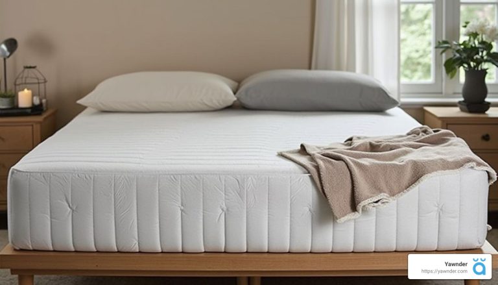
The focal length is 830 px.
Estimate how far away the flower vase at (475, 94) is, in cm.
426.2
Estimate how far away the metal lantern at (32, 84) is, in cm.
457.8
